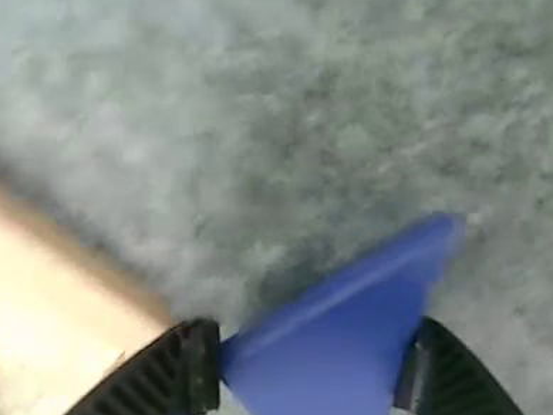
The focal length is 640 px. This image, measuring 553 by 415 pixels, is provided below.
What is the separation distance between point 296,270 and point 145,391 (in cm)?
3.7

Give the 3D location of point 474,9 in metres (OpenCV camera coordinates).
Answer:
(0.032, -0.032, 0.107)

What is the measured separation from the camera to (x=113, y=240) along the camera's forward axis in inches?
4.82

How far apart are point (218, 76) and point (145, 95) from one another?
13 millimetres

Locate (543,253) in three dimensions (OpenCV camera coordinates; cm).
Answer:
(5.0, 0.9, 12.2)

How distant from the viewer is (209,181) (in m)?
0.117

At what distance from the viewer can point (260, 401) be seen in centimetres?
12.2

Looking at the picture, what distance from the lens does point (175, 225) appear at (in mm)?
121

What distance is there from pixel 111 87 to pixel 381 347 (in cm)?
6.7

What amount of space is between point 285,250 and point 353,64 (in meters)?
0.036

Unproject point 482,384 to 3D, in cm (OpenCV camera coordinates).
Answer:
(3.4, 2.9, 10.5)

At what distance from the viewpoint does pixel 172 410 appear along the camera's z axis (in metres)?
0.099

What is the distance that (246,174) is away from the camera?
0.383 feet

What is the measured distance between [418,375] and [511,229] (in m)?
0.032

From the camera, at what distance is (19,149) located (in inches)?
4.62

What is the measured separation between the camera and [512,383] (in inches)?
5.14

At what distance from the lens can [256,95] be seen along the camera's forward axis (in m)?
0.112

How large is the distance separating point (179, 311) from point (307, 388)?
0.029 m
